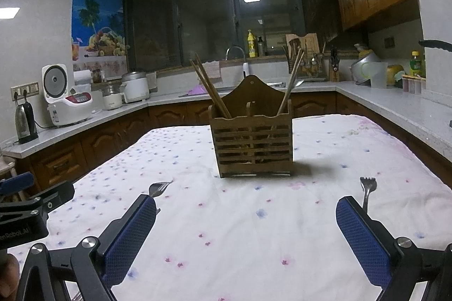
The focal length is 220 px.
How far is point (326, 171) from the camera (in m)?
0.38
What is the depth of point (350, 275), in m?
0.16
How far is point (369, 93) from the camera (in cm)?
93.4
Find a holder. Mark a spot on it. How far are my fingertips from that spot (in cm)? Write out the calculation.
Where the fingertips would meet: at (246, 193), depth ≈ 12.9 cm
Holder: at (254, 142), depth ≈ 38.5 cm
Ahead = object depth - fingertip depth = 38.5 - 12.9 = 25.6 cm
Right of the fingertips ≈ 1.7 cm
Down from the fingertips ≈ -2.1 cm
Straight-line distance = sqrt(ahead^2 + right^2 + down^2) = sqrt(25.6^2 + 1.7^2 + (-2.1)^2) = 25.7 cm
